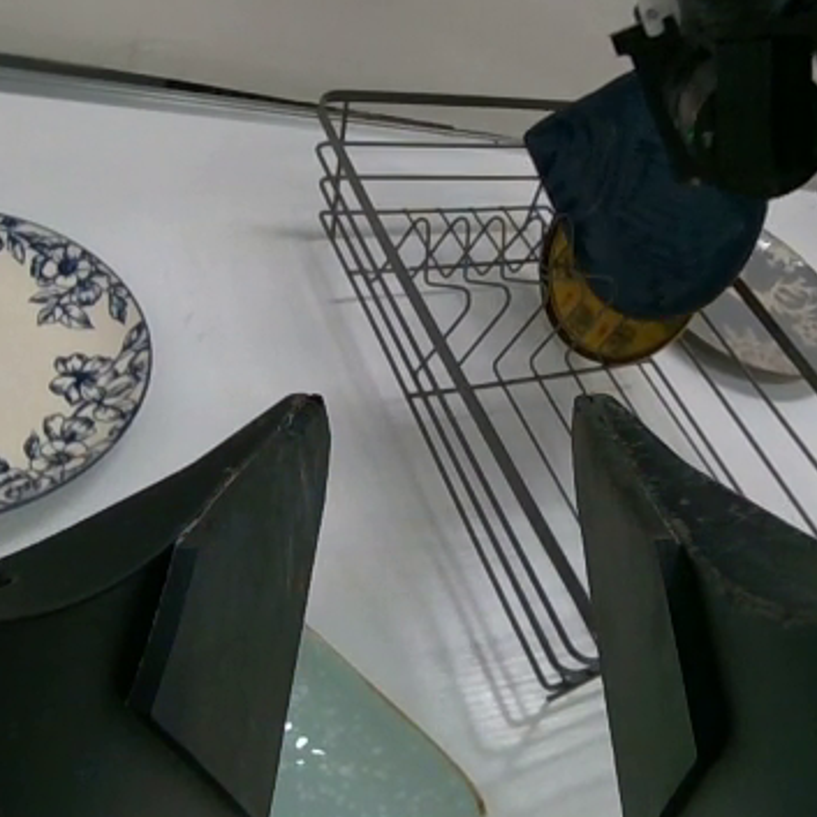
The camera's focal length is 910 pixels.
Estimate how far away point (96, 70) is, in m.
0.723
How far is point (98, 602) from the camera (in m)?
0.064
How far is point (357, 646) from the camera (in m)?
0.467
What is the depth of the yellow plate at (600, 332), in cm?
68.6
